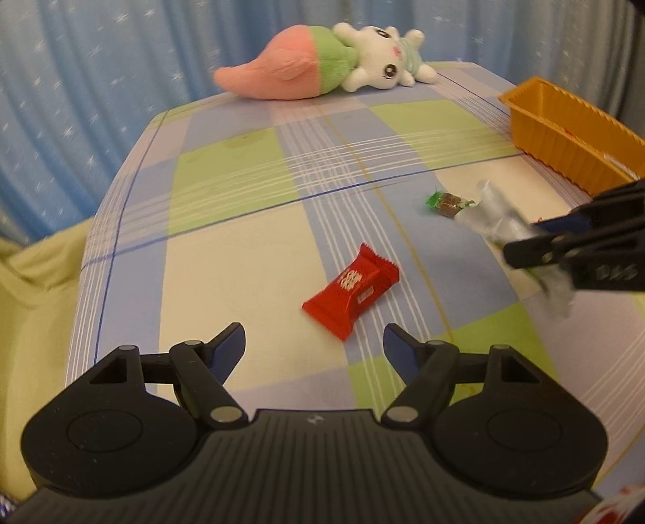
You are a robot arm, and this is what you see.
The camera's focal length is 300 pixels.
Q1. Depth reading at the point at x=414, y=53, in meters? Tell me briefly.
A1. Estimated at 0.445 m.

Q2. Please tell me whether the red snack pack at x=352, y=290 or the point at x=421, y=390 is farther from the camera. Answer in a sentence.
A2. That would be the red snack pack at x=352, y=290.

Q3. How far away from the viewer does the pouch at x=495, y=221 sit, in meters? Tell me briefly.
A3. About 0.180 m from the camera.

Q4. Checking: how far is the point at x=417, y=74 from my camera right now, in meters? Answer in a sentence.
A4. The point at x=417, y=74 sits about 0.463 m away.

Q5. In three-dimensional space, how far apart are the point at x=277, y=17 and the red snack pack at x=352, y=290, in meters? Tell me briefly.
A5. Roughly 0.697 m in a straight line.

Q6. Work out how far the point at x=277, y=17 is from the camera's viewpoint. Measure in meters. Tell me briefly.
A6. Approximately 0.550 m.

